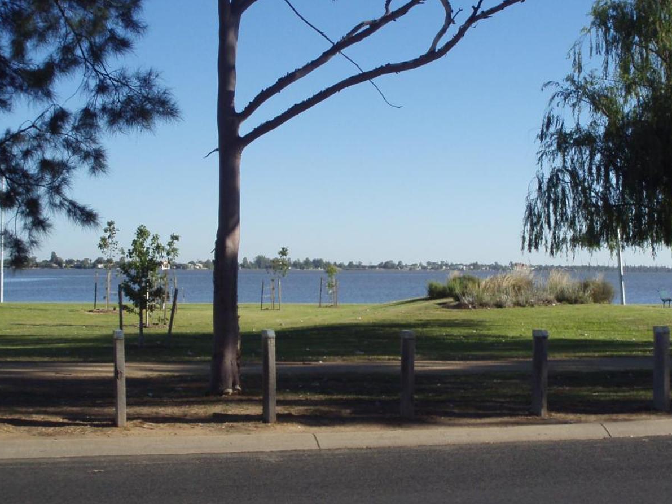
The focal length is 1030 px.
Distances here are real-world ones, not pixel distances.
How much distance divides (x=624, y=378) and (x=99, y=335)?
53.0 feet

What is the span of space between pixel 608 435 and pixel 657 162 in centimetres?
1358

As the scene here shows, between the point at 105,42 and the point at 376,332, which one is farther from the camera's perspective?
the point at 376,332

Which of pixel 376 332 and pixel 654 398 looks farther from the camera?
pixel 376 332

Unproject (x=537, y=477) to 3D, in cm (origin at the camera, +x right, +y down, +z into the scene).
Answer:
(174, 196, 881)

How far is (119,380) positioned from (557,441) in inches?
185

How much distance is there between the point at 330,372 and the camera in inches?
642

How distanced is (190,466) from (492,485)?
2785 mm

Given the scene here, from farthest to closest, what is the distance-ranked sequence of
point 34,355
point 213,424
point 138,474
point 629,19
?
point 629,19
point 34,355
point 213,424
point 138,474

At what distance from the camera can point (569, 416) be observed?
39.2 feet

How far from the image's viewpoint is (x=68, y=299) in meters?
75.7

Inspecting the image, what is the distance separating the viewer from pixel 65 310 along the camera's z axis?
44213 millimetres

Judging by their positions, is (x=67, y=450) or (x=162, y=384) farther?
(x=162, y=384)

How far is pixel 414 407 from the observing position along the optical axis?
1252 cm

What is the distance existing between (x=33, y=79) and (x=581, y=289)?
28.6 metres

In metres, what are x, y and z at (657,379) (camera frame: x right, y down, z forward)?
(3.88, 1.54, 12.27)

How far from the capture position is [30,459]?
974 cm

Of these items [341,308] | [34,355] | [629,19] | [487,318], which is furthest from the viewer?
[341,308]

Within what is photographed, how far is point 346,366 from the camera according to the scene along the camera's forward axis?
57.2 feet

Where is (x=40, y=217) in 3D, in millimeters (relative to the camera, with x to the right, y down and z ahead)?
(-3559, -411, 12524)

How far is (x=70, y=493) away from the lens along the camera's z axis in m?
8.28

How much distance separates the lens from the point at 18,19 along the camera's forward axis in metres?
12.1

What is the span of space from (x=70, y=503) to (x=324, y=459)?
2666mm
